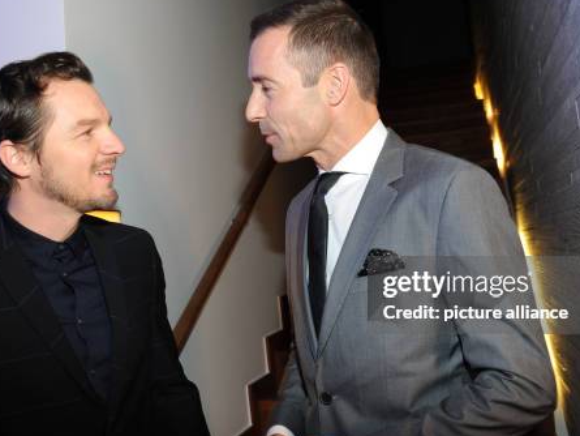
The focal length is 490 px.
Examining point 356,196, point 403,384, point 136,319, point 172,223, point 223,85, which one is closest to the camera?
point 403,384

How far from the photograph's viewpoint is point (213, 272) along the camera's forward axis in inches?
109

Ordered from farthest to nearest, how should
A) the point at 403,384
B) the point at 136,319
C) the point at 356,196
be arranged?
the point at 136,319
the point at 356,196
the point at 403,384

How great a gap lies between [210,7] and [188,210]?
5.04 feet

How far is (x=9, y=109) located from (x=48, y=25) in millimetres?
578

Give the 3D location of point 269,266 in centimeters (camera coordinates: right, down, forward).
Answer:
(-16, 38, 385)

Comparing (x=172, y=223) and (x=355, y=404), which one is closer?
(x=355, y=404)

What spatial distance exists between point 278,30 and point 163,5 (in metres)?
1.67

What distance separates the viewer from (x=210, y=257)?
2948 mm

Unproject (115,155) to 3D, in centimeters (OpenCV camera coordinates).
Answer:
(-60, -21, 167)

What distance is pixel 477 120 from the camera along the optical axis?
17.1 feet

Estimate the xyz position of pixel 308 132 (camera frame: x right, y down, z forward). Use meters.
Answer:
(0.05, -0.24, 1.37)

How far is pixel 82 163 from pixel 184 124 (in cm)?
132

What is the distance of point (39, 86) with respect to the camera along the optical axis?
157 cm

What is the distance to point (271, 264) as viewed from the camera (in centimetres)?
391

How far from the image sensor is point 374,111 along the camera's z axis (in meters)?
1.43

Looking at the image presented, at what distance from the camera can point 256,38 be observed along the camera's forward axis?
144 centimetres

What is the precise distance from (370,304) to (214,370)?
6.25ft

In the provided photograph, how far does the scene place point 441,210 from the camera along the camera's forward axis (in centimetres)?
110

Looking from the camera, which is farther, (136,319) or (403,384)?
(136,319)

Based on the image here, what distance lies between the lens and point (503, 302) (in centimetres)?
99

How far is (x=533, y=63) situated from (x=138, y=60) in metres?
1.96

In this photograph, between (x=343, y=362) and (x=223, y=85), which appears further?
(x=223, y=85)
